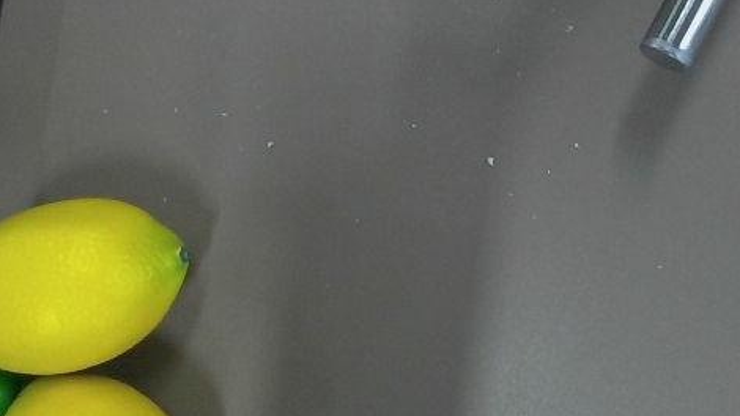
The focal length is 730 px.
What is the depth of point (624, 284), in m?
0.308
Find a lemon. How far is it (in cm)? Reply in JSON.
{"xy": [76, 276], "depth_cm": 27.2}
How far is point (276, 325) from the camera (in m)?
0.320
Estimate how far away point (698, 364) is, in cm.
30.5
